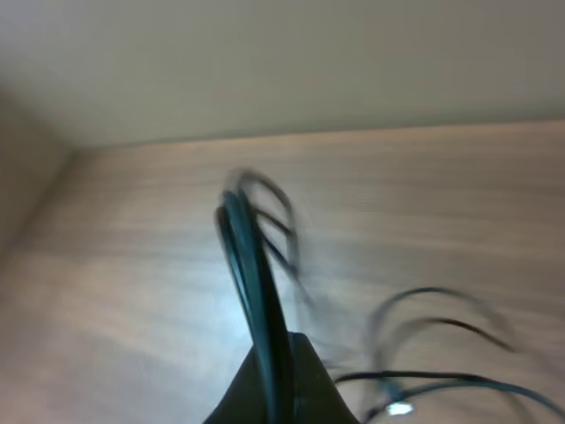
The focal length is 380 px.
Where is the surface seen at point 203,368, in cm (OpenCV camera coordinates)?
(-9.9, 19.4, 47.4)

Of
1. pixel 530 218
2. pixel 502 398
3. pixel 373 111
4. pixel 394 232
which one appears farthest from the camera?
pixel 373 111

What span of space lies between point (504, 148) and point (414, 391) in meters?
0.293

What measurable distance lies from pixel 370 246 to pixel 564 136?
248 millimetres

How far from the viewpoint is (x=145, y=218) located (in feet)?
2.267

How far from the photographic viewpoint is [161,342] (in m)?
0.525

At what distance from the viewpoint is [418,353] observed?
0.373m

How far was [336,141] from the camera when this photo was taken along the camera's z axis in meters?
0.575

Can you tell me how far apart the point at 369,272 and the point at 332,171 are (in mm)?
169

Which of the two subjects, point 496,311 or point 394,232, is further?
point 394,232

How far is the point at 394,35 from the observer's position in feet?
1.392

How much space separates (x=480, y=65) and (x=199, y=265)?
0.446 m

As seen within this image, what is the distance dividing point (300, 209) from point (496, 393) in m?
0.310

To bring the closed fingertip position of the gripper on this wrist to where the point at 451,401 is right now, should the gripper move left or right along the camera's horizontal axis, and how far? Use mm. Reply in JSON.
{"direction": "right", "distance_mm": 152}

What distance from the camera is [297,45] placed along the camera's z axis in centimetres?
47.8

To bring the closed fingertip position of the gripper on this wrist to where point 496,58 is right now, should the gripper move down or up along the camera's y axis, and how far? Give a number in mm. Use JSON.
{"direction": "up", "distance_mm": 201}

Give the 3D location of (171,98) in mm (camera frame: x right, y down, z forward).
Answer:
(-193, -197, 662)

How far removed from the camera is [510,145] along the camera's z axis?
1.457 feet

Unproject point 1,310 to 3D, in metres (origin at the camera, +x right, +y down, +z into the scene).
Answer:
(-0.551, 0.193, 0.746)

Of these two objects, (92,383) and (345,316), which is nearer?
(345,316)

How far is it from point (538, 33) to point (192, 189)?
527 millimetres

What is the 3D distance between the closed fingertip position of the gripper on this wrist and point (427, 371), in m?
0.323

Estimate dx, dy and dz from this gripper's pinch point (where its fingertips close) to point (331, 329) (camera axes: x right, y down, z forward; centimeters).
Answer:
(5.4, 9.6, 33.2)

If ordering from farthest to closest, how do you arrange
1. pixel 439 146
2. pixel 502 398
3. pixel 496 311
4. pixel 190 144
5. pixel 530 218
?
1. pixel 190 144
2. pixel 439 146
3. pixel 530 218
4. pixel 496 311
5. pixel 502 398

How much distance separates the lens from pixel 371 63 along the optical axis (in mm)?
467

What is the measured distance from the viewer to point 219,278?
538 mm

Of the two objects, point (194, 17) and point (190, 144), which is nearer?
point (194, 17)
